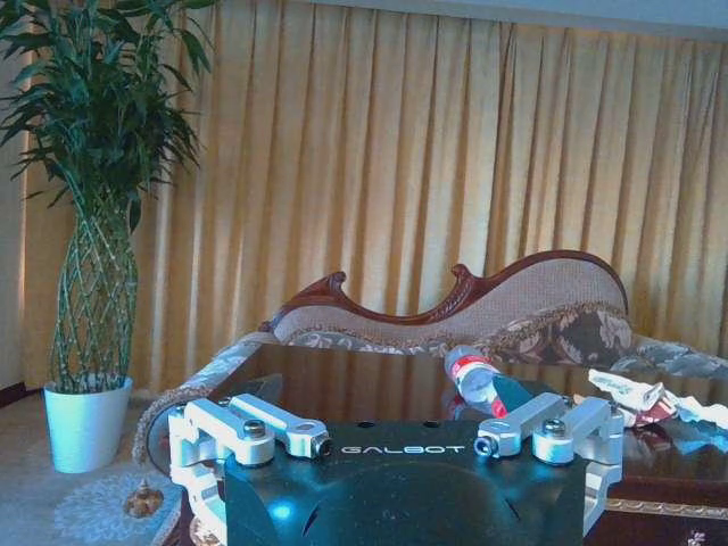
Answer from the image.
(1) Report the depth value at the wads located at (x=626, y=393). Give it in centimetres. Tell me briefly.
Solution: The distance from the camera to the wads located at (x=626, y=393) is 62.9cm.
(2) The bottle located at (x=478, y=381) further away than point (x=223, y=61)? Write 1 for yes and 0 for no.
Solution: 0
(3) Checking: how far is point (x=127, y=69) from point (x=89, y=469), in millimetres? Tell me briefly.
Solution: Between point (x=127, y=69) and point (x=89, y=469), the distance is 1736mm.
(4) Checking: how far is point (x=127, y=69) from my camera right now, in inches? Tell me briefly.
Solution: The camera is separated from point (x=127, y=69) by 78.3in.
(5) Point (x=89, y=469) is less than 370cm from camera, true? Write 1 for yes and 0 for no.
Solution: 1
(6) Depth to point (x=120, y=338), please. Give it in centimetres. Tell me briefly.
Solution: The range from the camera to point (x=120, y=338) is 197.2cm.
